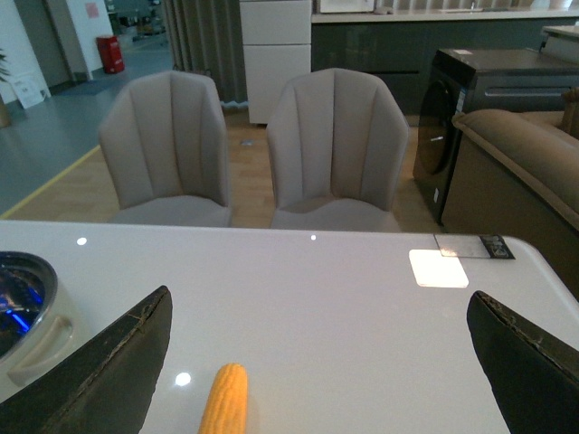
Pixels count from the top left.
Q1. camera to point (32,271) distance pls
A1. Roughly 44.0 cm.

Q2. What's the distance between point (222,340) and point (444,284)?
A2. Roughly 38.3 cm.

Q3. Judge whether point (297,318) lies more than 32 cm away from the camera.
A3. Yes.

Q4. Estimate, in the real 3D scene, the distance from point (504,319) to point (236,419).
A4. Roughly 35.2 cm.

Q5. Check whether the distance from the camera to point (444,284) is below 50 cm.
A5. No.

